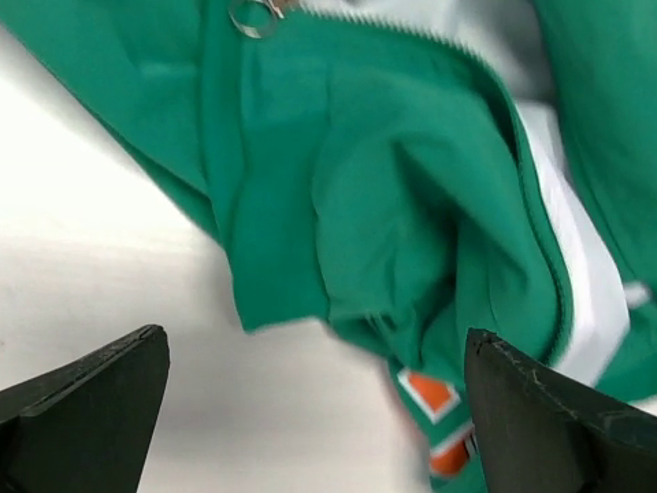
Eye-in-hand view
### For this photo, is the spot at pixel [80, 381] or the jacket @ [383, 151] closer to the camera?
the spot at pixel [80, 381]

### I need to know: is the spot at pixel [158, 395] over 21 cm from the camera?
no

